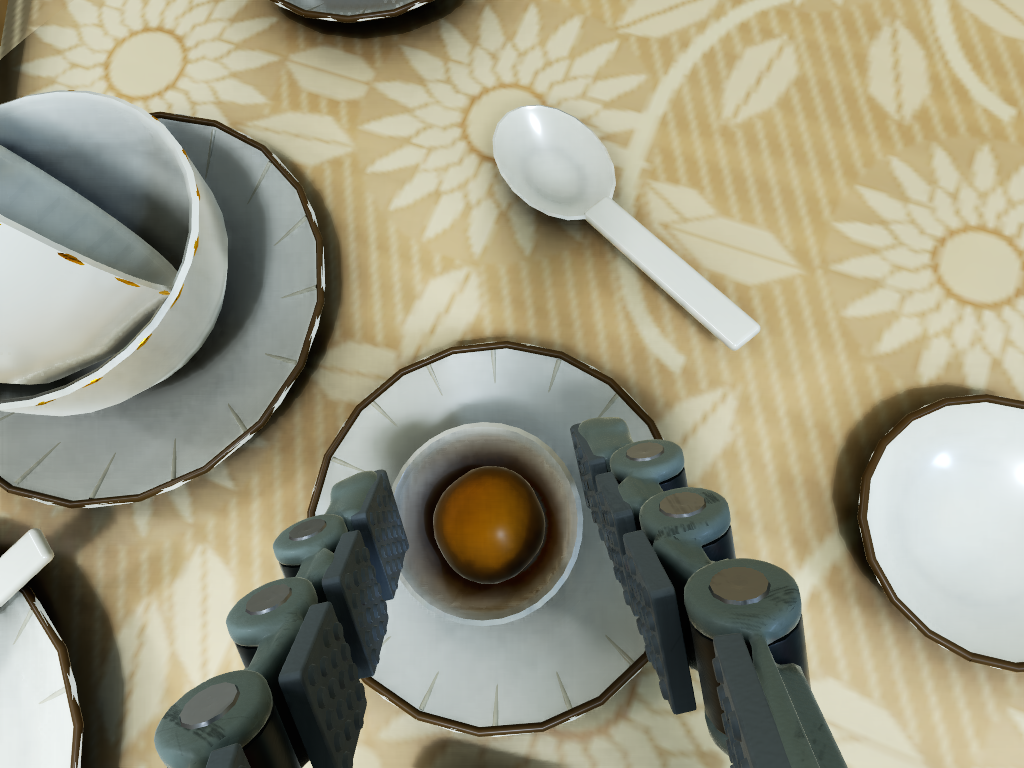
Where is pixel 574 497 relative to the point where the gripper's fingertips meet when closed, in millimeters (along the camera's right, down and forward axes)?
(22, 0, 30)

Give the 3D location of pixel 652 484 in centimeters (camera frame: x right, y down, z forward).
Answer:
(2.7, 1.9, 12.5)

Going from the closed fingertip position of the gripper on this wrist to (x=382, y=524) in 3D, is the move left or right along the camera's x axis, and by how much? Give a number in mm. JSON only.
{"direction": "left", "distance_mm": 24}

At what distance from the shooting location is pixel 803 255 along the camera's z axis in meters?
0.240

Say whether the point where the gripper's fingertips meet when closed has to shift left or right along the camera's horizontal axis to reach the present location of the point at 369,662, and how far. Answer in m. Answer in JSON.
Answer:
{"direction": "left", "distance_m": 0.021}

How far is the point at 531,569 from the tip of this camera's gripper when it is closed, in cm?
5.5

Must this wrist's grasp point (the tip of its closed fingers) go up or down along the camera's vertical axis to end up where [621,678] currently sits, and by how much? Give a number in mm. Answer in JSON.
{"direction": "down", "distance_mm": 54}

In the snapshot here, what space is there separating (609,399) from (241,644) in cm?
13.6

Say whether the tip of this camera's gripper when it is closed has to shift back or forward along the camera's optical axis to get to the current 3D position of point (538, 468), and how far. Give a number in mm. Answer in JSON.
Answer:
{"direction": "forward", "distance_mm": 44}

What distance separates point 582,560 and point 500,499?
0.046m

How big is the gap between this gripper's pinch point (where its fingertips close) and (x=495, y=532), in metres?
0.036

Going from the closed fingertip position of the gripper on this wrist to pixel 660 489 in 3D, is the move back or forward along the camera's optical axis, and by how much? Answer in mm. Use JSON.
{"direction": "back", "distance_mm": 23}

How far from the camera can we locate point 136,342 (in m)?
0.184

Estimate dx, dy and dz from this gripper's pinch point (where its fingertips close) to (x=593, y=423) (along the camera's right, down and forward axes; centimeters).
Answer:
(2.4, -2.2, 0.8)

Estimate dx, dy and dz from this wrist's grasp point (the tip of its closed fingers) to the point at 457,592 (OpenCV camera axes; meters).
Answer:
(-0.010, 0.028, 0.038)

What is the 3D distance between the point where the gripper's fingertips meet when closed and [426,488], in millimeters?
51

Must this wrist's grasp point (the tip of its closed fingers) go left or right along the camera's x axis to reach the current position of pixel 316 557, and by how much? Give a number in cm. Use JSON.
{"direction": "left", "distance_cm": 3.2}

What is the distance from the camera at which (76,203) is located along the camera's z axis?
226 millimetres

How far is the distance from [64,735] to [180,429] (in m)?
0.099

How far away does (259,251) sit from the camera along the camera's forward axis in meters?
0.249
